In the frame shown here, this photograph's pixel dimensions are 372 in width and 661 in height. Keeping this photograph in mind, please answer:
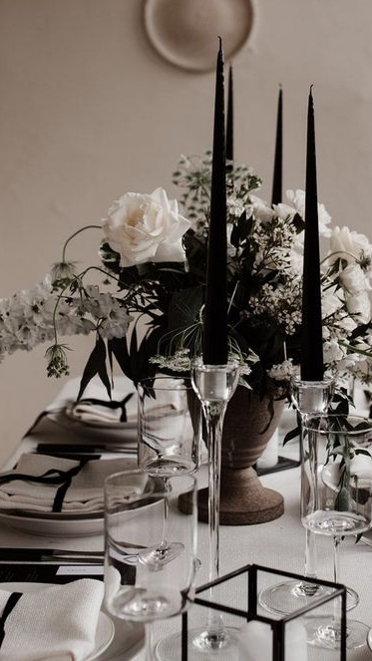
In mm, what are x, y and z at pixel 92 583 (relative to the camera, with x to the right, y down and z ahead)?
(-104, 280, 1002)

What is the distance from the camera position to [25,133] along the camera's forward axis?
3.62 m

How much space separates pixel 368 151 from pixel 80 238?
119 cm

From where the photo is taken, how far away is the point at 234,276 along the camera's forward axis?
1363 millimetres

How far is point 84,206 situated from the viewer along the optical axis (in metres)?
3.64

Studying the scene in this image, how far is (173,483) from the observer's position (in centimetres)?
80

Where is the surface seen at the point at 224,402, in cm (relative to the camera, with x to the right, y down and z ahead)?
(4, 8, 102)

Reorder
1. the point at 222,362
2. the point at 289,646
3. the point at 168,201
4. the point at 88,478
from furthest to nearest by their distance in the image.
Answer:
the point at 88,478 > the point at 168,201 > the point at 222,362 > the point at 289,646

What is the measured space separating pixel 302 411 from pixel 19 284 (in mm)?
2749

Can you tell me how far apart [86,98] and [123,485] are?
9.92ft

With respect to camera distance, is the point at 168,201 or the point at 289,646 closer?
the point at 289,646

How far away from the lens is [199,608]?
945mm

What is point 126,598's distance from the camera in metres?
0.74

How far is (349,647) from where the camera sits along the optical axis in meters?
0.98

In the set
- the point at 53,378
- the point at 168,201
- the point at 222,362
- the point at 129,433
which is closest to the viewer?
the point at 222,362

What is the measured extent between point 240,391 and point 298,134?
7.60 feet

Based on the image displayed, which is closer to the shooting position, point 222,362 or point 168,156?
point 222,362

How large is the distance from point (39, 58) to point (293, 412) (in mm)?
2095

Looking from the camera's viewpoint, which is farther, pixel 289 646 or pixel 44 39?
pixel 44 39

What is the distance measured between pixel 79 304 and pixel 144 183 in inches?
91.9

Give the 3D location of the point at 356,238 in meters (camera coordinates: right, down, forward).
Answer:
(0.27, -0.15, 1.46)

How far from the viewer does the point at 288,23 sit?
3.50 metres

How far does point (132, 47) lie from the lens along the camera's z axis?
141 inches
